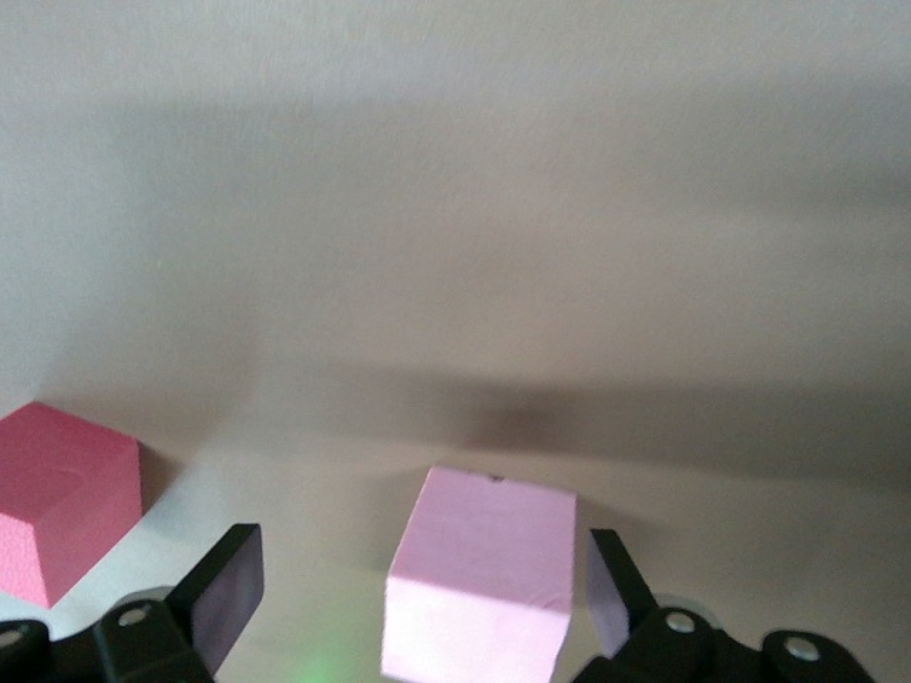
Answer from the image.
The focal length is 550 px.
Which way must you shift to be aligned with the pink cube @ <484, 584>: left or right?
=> The answer is right.
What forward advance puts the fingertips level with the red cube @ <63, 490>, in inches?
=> Roughly 2.8 in ahead of the tips.
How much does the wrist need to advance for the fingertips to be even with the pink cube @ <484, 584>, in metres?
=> Approximately 0.017 m.
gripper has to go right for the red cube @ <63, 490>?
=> no
